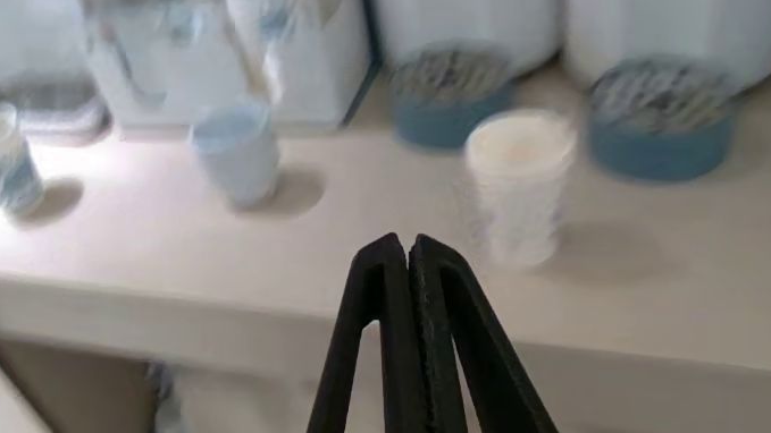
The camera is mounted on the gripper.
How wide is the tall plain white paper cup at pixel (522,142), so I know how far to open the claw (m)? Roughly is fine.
0.06 m

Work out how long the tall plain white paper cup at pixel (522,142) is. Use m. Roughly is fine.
0.12 m

